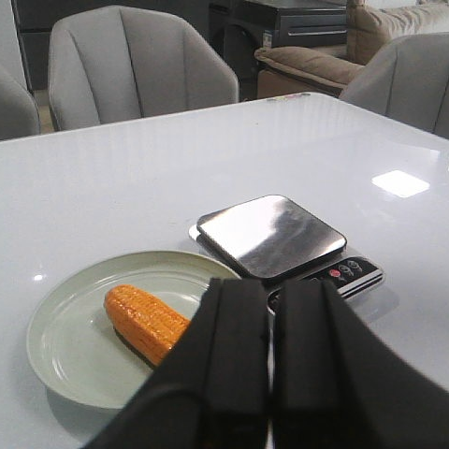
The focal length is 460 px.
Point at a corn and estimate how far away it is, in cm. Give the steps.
Pixel: (144, 323)
Edge pixels: (123, 340), (157, 297)
Size in pixels = √((157 − 123)² + (340 − 297)²) = 55 px
True size ≈ 4.7 cm
Distance = focal length × true size ÷ size in pixels = 460 × 4.7 ÷ 55 = 39.3 cm
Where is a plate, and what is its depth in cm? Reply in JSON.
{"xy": [68, 351], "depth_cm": 39.8}
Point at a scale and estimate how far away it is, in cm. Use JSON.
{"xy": [271, 237], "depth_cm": 52.6}
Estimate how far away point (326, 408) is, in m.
0.073
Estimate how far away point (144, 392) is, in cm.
7.1
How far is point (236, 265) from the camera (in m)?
0.481
